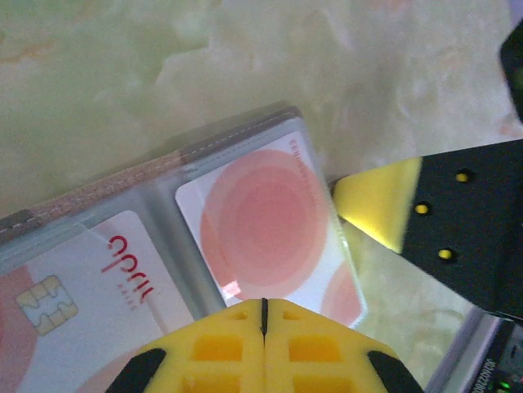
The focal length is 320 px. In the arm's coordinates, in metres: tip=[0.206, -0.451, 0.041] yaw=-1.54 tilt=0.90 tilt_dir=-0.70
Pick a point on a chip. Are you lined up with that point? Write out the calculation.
Chip: at (47, 304)
Spot straight below the gripper: (237, 289)
Offset right in the image ~ -0.053 m
Offset up in the image ~ 0.003 m
Image right, in the arm's axes = (cos(yaw), sin(yaw)) = (cos(-1.54), sin(-1.54)) = (0.031, -1.000)
Image up, in the arm's axes = (-sin(yaw), cos(yaw)) = (1.000, 0.031)
Move = offset right * image right + offset up * image up = -0.053 * (0.031, -1.000) + 0.003 * (1.000, 0.031) = (0.001, 0.053) m
New position = tip + move = (0.206, -0.451) + (0.001, 0.053) = (0.207, -0.398) m
Length of the move = sqrt(0.001**2 + 0.053**2) = 0.053 m
Lined up (within 0.02 m)? 0.053 >= 0.02, so no
